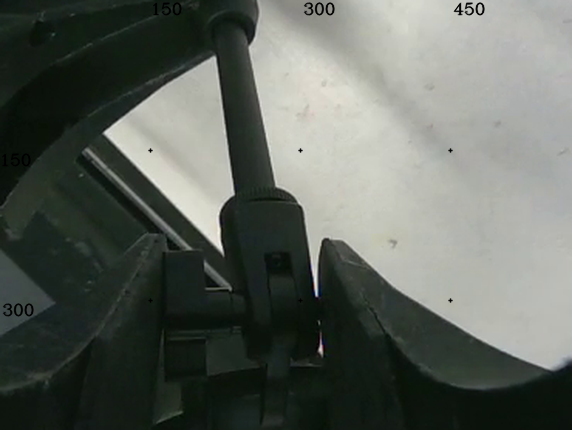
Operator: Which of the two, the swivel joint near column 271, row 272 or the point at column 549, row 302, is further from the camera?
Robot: Probably the point at column 549, row 302.
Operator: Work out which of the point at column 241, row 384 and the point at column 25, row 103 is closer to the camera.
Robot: Going with the point at column 241, row 384.
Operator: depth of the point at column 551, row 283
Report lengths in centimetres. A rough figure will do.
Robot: 38 centimetres, roughly.
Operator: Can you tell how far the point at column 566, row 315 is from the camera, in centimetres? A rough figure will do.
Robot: Estimated at 39 centimetres.
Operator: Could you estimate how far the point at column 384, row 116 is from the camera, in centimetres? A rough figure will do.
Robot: 37 centimetres from the camera.
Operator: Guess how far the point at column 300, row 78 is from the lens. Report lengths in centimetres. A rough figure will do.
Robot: Close to 37 centimetres.
